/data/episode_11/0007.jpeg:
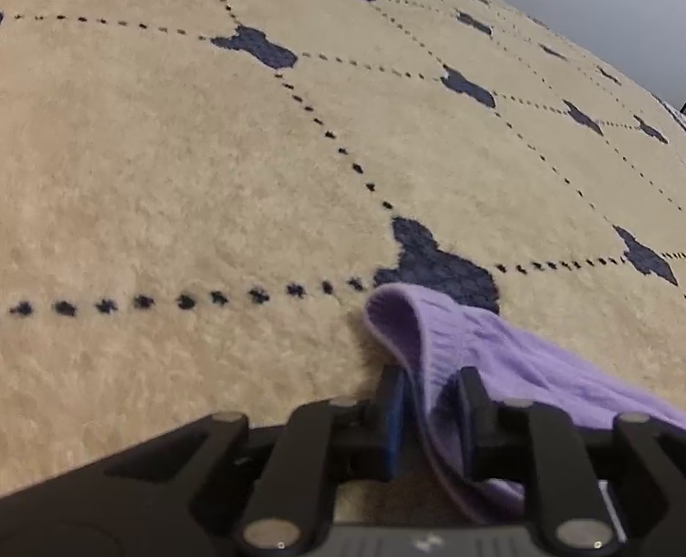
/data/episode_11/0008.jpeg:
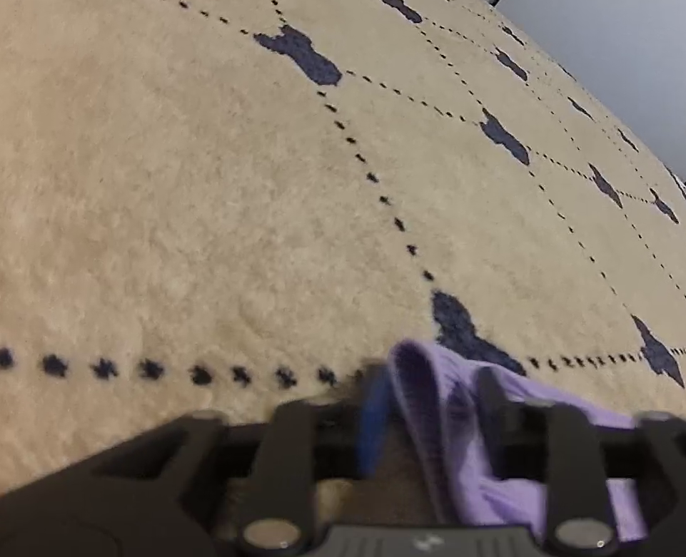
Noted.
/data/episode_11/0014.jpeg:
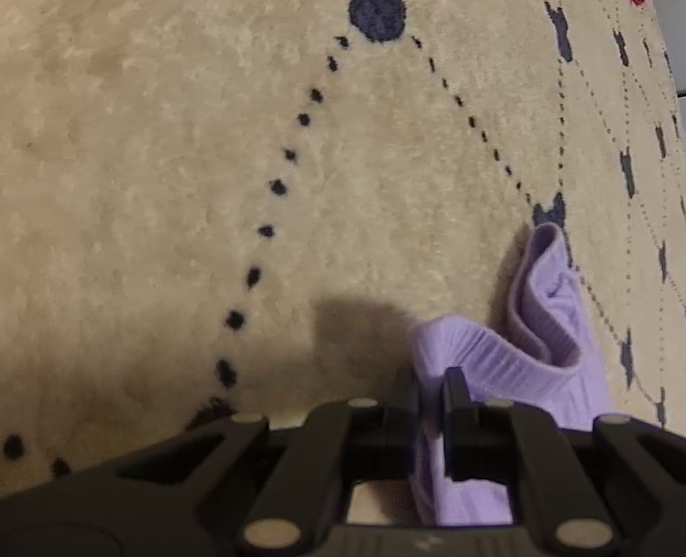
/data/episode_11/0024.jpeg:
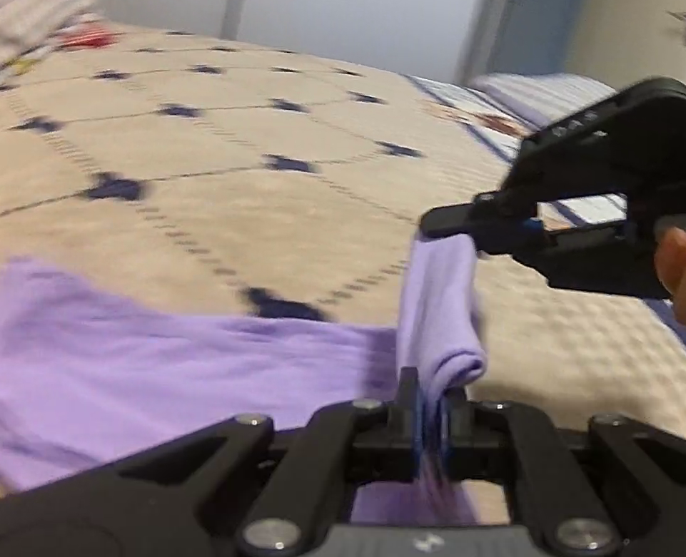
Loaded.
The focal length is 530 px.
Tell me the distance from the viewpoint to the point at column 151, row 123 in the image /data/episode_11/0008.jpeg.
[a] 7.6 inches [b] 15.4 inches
a

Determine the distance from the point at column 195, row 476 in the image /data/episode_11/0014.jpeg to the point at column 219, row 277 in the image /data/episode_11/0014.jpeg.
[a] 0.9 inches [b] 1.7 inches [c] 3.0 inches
c

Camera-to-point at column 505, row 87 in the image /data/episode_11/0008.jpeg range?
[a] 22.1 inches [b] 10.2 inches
a

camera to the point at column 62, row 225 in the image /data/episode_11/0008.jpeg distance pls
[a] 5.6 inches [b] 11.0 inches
a

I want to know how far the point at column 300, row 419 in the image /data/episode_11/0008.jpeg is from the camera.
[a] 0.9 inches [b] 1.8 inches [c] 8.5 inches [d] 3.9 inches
d

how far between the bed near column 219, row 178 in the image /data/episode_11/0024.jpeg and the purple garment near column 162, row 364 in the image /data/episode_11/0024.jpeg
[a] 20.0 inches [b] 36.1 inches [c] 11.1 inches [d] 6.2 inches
c

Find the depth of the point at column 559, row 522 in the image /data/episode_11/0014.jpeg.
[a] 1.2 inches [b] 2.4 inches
b

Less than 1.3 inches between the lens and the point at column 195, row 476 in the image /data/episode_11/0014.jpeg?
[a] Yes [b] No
b

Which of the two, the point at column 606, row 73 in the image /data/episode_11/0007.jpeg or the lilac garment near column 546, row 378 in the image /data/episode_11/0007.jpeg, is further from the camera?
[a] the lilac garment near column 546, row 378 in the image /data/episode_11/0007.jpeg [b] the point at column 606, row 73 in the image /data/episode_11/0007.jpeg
b

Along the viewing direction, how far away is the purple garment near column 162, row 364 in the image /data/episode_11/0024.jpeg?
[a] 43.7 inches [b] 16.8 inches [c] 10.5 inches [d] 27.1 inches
c

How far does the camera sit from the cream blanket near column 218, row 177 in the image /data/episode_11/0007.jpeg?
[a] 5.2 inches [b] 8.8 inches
b

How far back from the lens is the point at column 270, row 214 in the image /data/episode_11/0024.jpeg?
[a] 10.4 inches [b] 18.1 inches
b

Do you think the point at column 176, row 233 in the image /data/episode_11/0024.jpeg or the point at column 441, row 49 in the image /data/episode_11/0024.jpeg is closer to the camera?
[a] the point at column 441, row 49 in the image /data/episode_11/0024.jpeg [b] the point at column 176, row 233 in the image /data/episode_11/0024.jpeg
b

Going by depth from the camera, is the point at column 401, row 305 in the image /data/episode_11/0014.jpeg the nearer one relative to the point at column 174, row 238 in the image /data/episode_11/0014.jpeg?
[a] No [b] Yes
a

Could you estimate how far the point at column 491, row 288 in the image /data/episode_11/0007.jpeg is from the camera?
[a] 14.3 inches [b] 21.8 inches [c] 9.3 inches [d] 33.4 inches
c

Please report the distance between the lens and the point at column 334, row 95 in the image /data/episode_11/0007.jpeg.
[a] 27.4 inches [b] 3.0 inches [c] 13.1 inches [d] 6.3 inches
c

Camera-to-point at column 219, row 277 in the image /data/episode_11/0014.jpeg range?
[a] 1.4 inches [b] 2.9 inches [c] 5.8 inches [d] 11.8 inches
c

